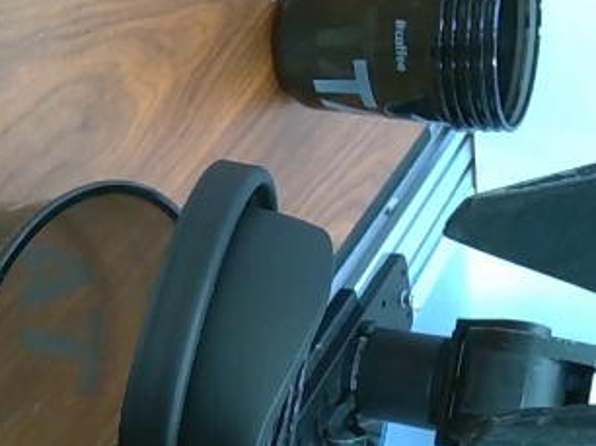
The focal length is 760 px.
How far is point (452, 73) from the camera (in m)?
0.336
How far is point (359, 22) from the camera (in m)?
0.352
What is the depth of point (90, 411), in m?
0.217
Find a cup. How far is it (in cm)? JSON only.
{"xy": [427, 36], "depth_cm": 33.4}
